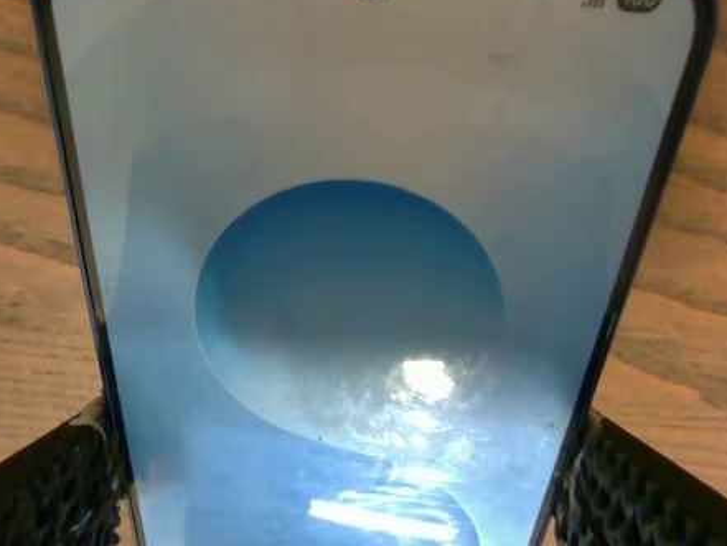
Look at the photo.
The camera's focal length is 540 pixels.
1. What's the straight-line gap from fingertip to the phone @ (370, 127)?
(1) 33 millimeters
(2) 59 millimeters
2
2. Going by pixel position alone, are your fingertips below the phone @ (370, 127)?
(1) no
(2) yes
2
